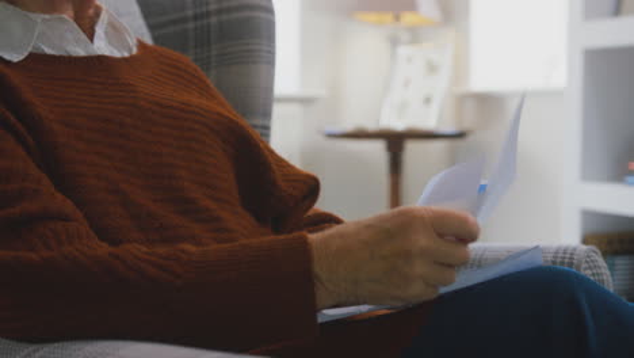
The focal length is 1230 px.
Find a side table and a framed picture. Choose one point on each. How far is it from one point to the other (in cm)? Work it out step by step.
Side table: pixel (396, 148), depth ≈ 428.9 cm
Framed picture: pixel (417, 86), depth ≈ 458.3 cm
Difference in the image plane ≈ 25.9 cm
Depth difference = 458.3 - 428.9 = 29.4 cm
Distance = √(difference in the image plane² + depth difference²) = √(25.9² + 29.4²) = 39.2 cm
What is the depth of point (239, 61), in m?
2.591
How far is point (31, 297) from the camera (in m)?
1.853
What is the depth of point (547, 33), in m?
4.297
